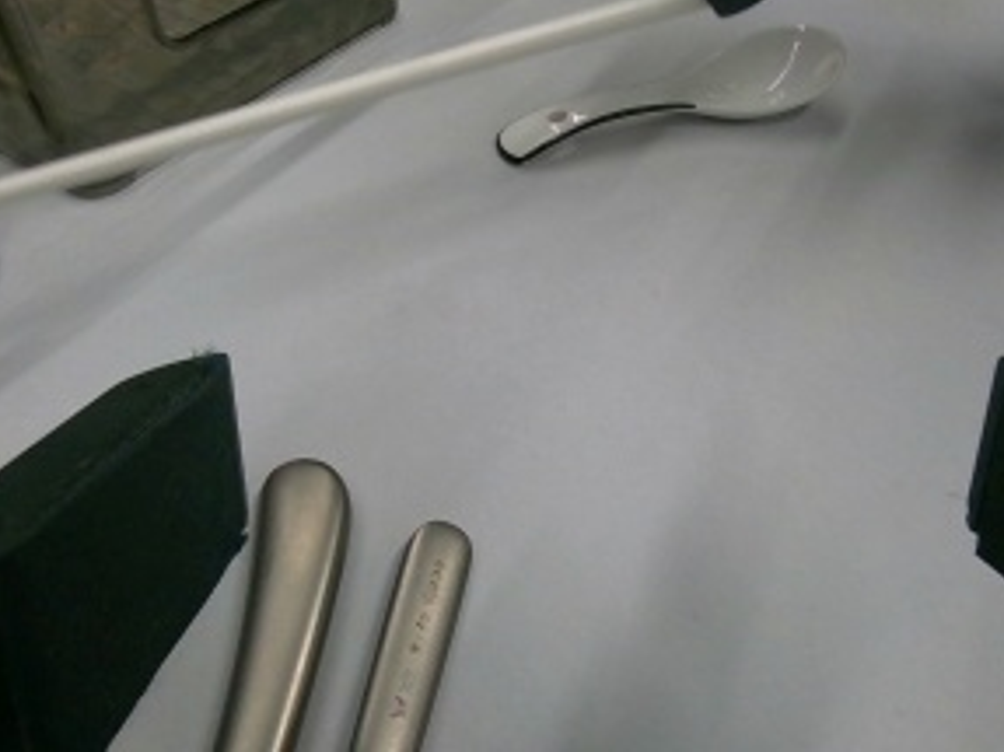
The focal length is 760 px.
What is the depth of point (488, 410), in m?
0.179
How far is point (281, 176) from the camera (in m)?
0.229
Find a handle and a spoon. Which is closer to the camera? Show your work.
Handle: at (306, 498), depth ≈ 15.5 cm
Spoon: at (778, 71), depth ≈ 27.9 cm
Comparison: 15.5 < 27.9
Closer to the camera: handle
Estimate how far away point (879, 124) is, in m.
0.287
